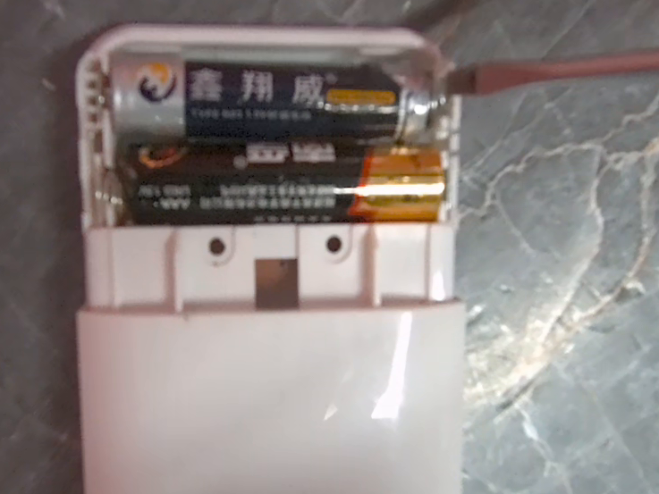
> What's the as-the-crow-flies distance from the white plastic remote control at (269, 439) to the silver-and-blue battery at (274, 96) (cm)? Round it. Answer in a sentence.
distance from the white plastic remote control at (269, 439) to the silver-and-blue battery at (274, 96) is roughly 4 cm
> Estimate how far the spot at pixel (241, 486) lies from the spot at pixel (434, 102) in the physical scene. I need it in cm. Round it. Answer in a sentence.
The segment joining the spot at pixel (434, 102) and the spot at pixel (241, 486) has a length of 6 cm.
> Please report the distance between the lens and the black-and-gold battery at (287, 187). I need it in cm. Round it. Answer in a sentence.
In camera coordinates, the black-and-gold battery at (287, 187) has a depth of 8 cm.
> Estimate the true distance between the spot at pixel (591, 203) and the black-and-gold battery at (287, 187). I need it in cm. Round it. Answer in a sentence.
The black-and-gold battery at (287, 187) lies at a distance from the spot at pixel (591, 203) of about 5 cm.
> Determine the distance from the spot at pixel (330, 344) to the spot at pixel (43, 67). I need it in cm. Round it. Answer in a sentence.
As the crow flies, the spot at pixel (330, 344) to the spot at pixel (43, 67) is 6 cm.
